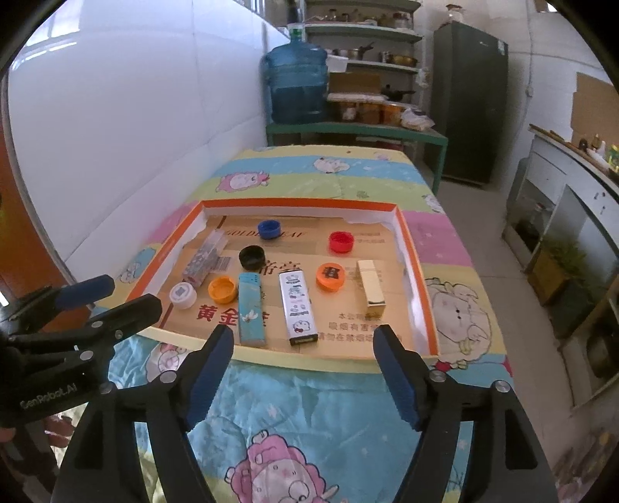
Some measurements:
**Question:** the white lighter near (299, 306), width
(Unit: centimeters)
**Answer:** 2.5

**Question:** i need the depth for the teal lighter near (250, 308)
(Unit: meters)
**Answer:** 0.218

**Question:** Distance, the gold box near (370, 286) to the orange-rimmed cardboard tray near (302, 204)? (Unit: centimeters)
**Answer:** 16.8

